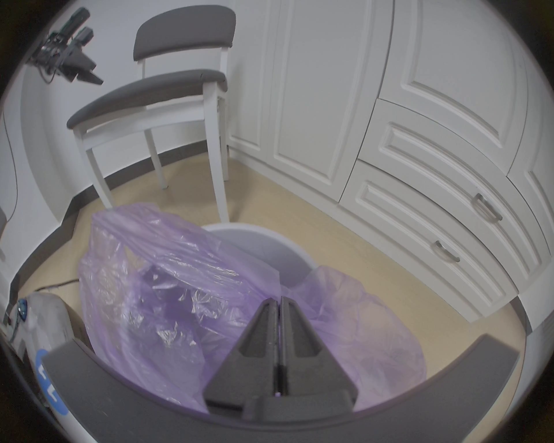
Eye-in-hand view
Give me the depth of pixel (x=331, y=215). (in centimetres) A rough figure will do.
59 centimeters
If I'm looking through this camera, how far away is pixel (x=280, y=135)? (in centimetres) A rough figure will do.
57 centimeters
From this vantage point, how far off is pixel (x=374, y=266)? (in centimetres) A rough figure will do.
44 centimeters
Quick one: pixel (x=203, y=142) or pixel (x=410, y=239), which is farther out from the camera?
pixel (x=203, y=142)
